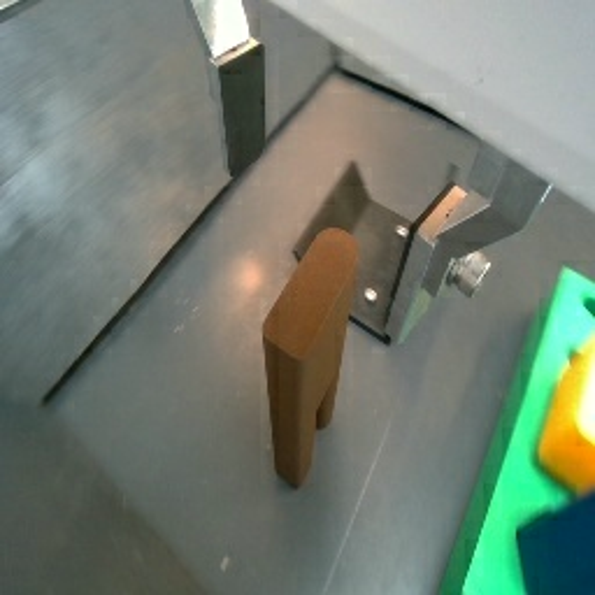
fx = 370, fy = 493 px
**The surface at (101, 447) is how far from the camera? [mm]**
Around 294 millimeters

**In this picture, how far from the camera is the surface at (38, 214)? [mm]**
Around 312 millimeters

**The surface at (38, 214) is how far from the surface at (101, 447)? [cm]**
Around 16.0 centimeters

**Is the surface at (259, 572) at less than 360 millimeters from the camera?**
Yes

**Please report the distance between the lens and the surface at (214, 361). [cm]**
Around 33.0 centimeters

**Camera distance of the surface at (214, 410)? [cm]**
Around 30.9 centimeters

